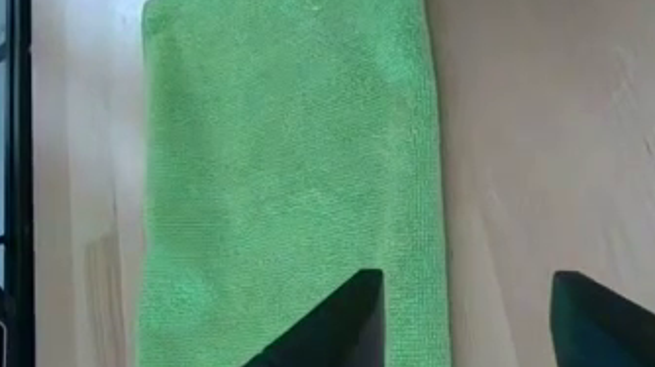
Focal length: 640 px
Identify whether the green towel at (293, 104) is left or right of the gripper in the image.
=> left
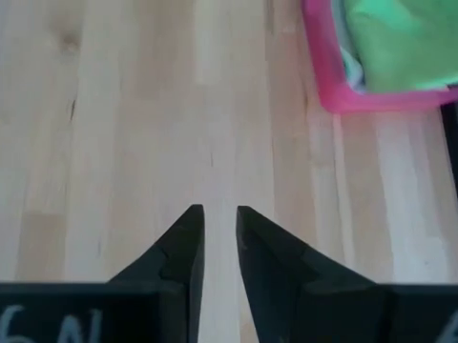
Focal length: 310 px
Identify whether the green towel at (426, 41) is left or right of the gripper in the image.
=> right
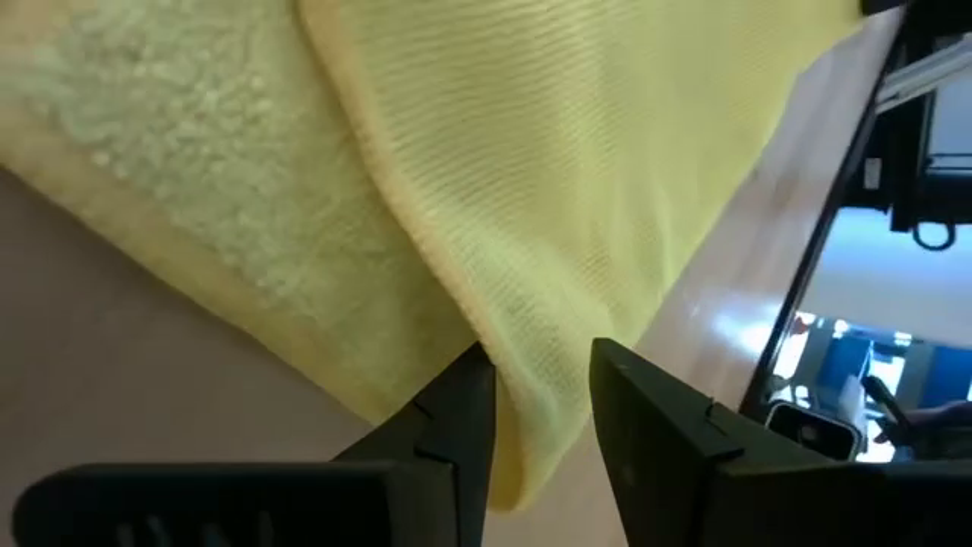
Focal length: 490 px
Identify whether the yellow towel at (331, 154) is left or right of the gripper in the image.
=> left
